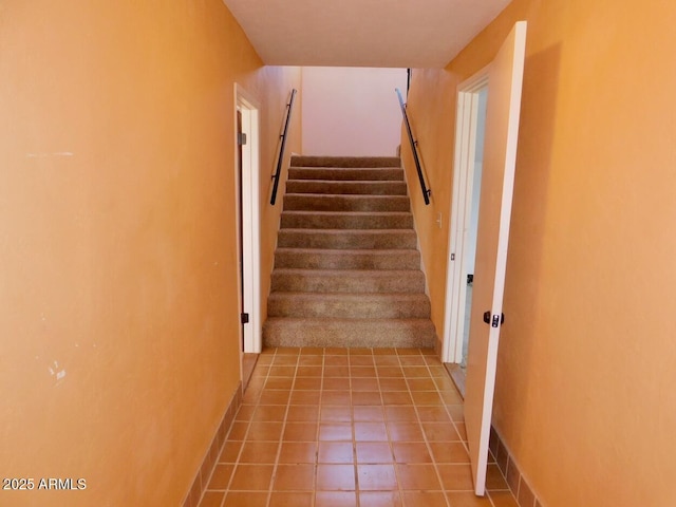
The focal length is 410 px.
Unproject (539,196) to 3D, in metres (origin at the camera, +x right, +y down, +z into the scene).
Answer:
(0.83, -0.23, 1.68)

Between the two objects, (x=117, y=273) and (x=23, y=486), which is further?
(x=117, y=273)

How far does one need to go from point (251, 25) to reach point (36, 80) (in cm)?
179

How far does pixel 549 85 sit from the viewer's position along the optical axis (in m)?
1.60

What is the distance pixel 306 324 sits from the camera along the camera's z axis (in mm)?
3453

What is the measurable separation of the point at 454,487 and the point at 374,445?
1.51 ft

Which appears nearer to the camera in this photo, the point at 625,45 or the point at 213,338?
the point at 625,45

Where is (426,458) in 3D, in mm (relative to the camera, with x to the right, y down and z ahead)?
(450, 1049, 2084)

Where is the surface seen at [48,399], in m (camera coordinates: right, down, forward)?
(-0.60, 0.30, 0.85)

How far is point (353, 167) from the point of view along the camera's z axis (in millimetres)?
5402

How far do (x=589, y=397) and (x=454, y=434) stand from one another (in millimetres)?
1133

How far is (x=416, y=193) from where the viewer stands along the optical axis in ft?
13.8

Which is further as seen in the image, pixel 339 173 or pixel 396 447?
pixel 339 173

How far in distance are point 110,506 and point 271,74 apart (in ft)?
11.0

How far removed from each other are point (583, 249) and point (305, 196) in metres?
3.49

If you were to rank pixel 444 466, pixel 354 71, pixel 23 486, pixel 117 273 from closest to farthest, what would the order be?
pixel 23 486, pixel 117 273, pixel 444 466, pixel 354 71

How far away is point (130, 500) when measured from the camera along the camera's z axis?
3.98 feet

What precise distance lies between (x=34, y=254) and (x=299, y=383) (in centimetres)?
227

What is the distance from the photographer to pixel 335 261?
3.99 m

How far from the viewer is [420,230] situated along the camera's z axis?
400cm

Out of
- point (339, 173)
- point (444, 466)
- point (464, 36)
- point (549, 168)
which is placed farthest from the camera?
point (339, 173)

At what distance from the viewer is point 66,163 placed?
2.90 feet

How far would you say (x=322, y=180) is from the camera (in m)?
5.11
